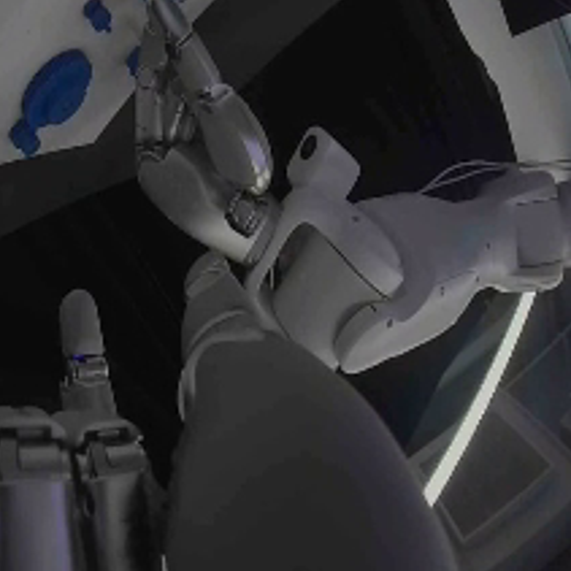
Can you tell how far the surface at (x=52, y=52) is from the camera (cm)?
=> The camera is 20.2 cm from the surface at (x=52, y=52).
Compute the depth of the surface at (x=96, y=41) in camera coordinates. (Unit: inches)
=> Close to 9.4 in.
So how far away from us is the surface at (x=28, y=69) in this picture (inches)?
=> Maybe 7.5 in.
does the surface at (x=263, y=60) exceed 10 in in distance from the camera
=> Yes
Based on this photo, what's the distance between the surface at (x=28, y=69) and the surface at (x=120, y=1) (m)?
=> About 0.077 m apart.
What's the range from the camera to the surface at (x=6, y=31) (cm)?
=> Close to 14.9 cm.
